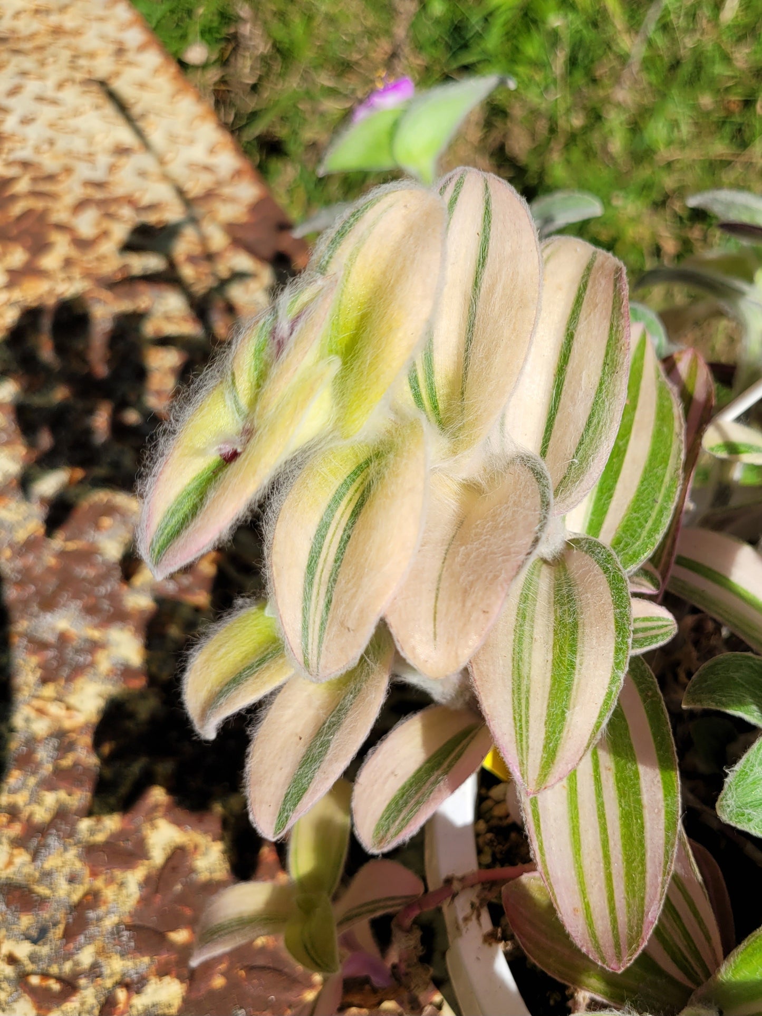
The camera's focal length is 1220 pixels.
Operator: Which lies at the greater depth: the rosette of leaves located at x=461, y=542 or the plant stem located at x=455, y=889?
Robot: The plant stem is the farther one.
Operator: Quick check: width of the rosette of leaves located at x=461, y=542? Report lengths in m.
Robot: Maybe 0.077 m.
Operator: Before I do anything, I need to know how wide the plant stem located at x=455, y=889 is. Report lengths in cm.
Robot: Around 0.3 cm across.
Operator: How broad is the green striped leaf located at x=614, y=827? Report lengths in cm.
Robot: I'd put it at 2.4 cm.
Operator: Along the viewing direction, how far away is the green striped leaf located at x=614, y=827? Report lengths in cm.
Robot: 19.6 cm, roughly.
